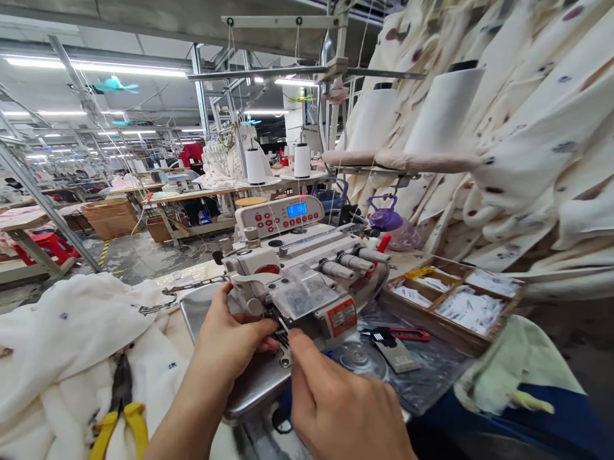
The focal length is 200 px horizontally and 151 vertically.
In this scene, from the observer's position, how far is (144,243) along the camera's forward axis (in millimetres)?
2224

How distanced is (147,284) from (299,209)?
0.428 meters

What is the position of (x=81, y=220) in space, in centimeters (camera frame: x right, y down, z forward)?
(-454.2, -26.2, 317.2)

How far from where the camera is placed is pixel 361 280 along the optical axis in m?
0.360

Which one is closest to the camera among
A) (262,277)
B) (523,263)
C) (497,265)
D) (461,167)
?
(262,277)

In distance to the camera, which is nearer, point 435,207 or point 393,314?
point 393,314

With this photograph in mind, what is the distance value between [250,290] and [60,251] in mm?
3215

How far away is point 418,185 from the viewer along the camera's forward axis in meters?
0.639

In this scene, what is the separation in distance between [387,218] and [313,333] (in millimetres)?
377

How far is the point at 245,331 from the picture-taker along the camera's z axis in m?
0.188

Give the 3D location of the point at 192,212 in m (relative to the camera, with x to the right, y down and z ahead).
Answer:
(-1.297, -0.267, 2.050)

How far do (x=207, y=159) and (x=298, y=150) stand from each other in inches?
79.61

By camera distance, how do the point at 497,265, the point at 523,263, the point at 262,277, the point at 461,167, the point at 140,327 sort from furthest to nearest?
the point at 523,263
the point at 497,265
the point at 461,167
the point at 140,327
the point at 262,277

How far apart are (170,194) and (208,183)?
406mm

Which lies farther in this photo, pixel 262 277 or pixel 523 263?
pixel 523 263

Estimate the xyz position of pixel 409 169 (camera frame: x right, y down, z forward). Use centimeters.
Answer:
(16.8, -13.8, 38.7)

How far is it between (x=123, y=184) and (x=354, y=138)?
143.33 inches

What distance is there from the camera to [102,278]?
31.8 centimetres

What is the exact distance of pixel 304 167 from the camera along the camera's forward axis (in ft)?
1.816

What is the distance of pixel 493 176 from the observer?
470 mm

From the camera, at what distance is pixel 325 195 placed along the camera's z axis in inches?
20.89

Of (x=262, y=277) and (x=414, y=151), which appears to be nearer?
(x=262, y=277)

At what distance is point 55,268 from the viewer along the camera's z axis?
58.72 inches
